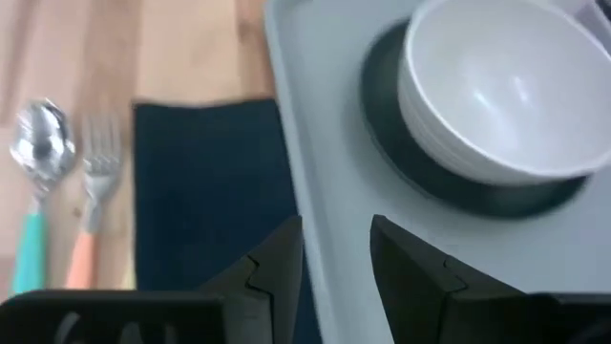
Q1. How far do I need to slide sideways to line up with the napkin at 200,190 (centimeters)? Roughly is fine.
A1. left by 9

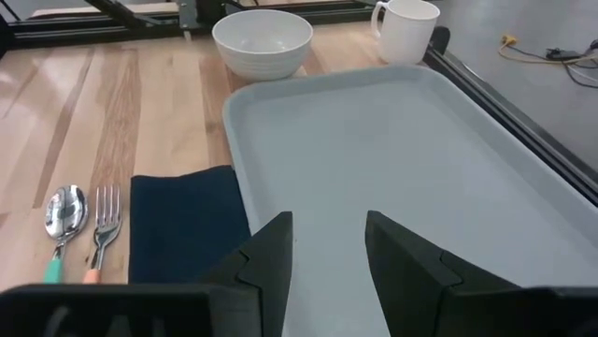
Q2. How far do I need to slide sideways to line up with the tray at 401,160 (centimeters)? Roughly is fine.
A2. right by 12

